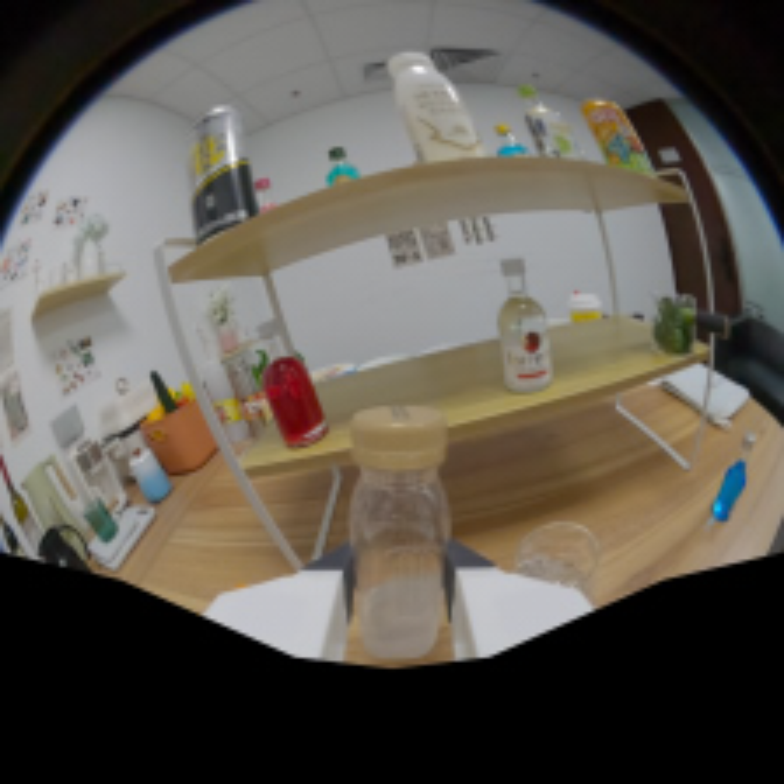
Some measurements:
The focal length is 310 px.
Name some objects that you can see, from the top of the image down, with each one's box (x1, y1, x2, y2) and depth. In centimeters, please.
blue bottle: [326, 147, 360, 186]; 24.6 cm
wooden two-tier shelf: [158, 158, 710, 567]; 23.3 cm
clear liquor bottle: [497, 259, 553, 392]; 19.5 cm
red bottle: [262, 340, 329, 448]; 21.6 cm
white bottle: [200, 360, 252, 444]; 66.0 cm
orange basket: [140, 402, 217, 476]; 57.3 cm
blue bottle: [130, 448, 172, 504]; 47.4 cm
clear glass cup: [514, 522, 598, 598]; 19.5 cm

